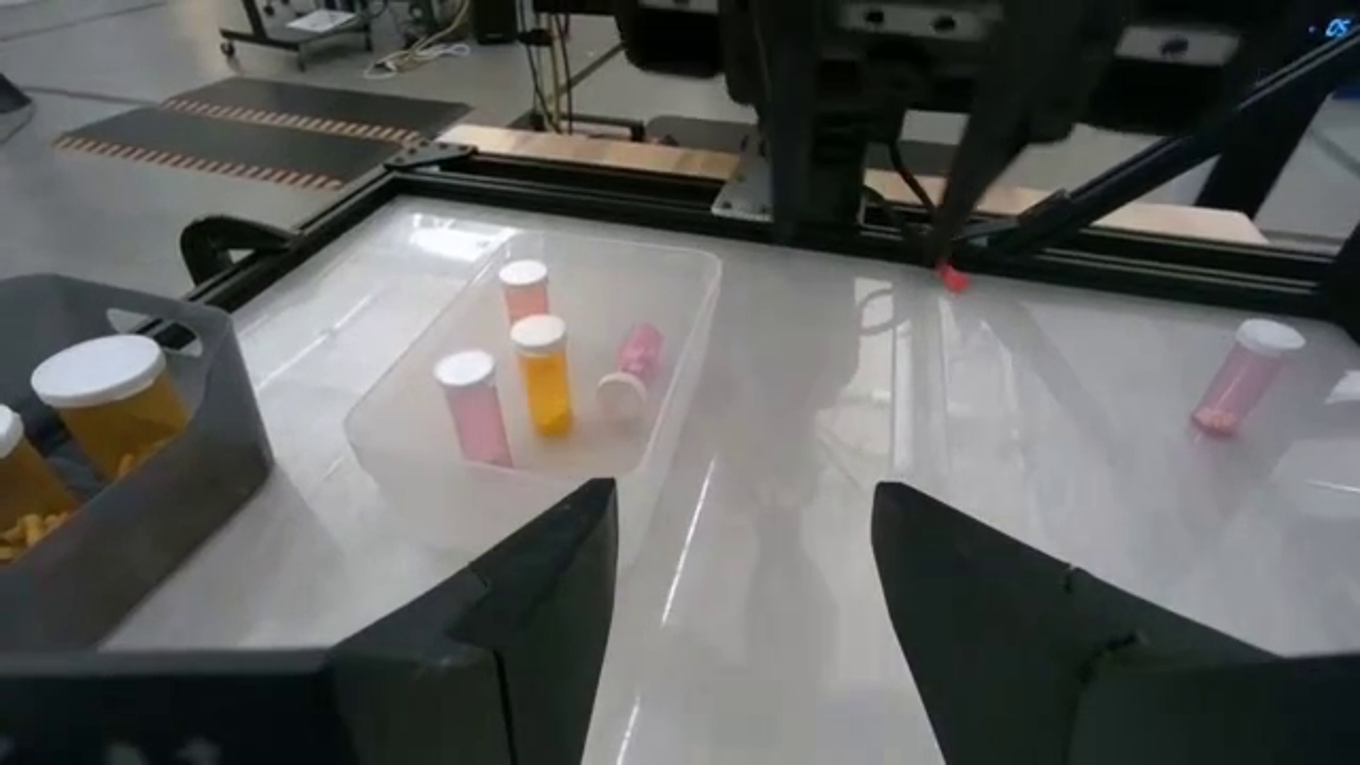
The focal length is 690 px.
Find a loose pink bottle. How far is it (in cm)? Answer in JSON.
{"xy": [1237, 381], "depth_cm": 35.3}
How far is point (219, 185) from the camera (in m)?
2.528
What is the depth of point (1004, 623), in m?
0.070
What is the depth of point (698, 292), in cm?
47.2
